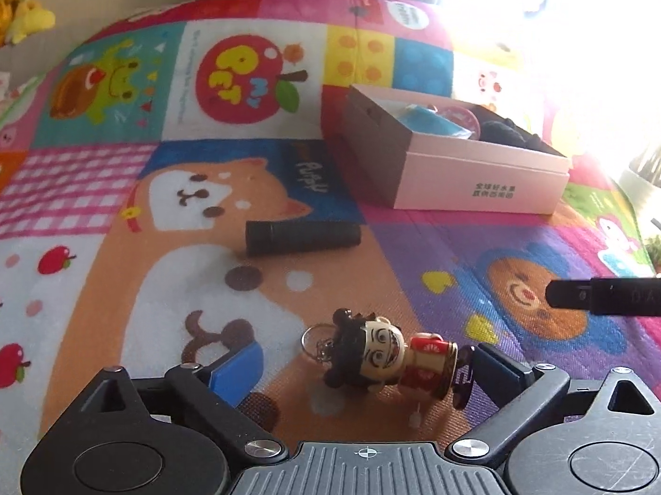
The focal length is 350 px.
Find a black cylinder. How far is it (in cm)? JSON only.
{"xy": [302, 236], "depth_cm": 22.0}
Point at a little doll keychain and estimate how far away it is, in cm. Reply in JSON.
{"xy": [389, 358], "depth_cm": 13.1}
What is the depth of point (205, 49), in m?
0.36
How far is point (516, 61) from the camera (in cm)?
51.4
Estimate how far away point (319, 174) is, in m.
0.33
